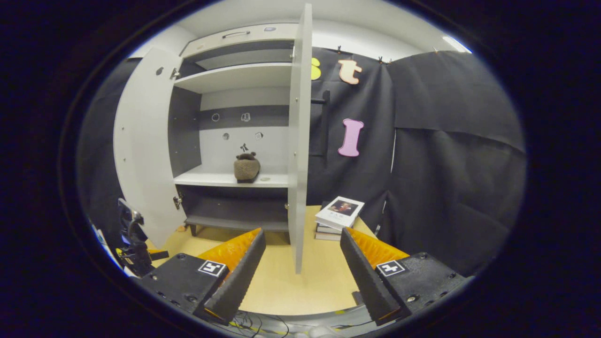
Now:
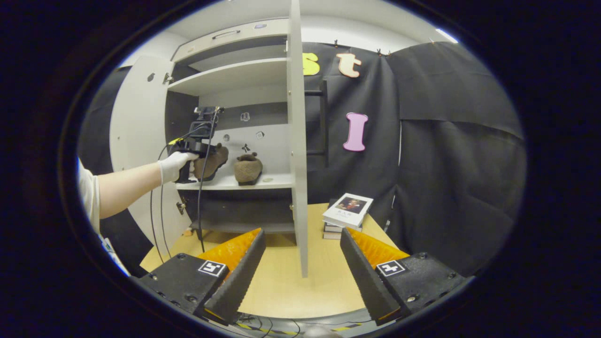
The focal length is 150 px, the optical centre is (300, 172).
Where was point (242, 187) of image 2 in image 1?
[240, 184]
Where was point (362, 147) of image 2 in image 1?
[356, 153]
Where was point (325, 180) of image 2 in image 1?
[318, 184]
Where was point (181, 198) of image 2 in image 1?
[178, 193]
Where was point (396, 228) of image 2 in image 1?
[386, 232]
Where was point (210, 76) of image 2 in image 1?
[217, 75]
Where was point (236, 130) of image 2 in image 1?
[236, 129]
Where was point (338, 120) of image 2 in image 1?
[335, 126]
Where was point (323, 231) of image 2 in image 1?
[315, 232]
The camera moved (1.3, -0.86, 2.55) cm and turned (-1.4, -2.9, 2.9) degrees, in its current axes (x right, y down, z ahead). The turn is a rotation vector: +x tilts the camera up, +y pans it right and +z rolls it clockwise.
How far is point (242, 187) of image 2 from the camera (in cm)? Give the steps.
In image 1: (240, 184)
Lens distortion: small
Without the rotation = (240, 184) rotated by (1.4, 2.9, -2.9) degrees = (249, 183)
Shift in x = 249 − 242 = 7 px, too small to triangulate
Estimated depth ≈ 45.1 cm
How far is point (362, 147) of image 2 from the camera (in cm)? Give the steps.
In image 1: (356, 153)
Lens distortion: small
Without the rotation = (356, 153) rotated by (1.4, 2.9, -2.9) degrees = (364, 146)
Shift in x = 364 − 362 = 2 px, too small to triangulate
Estimated depth ≈ 95.3 cm
